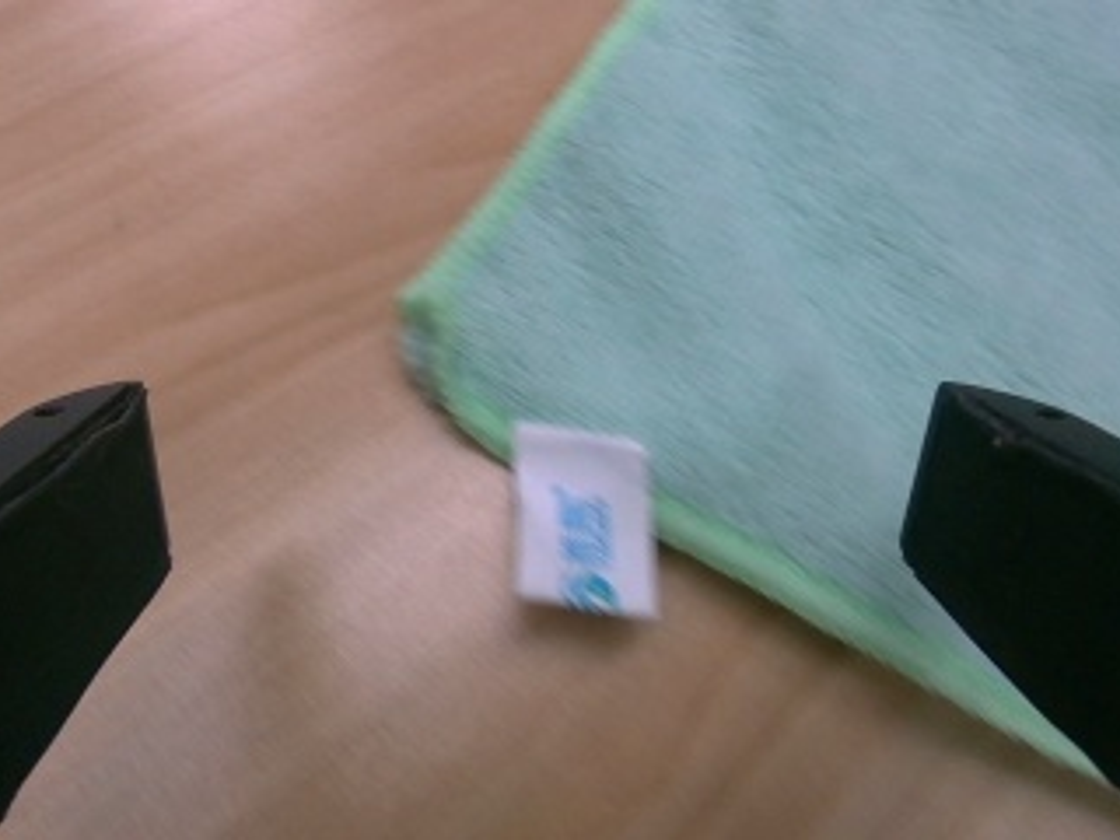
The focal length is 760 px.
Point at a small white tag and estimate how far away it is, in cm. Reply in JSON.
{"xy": [586, 568], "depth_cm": 12.0}
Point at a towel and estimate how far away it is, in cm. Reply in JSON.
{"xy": [845, 201], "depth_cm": 15.1}
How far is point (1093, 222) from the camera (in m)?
0.148
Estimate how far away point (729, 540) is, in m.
0.124
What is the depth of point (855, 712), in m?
0.113
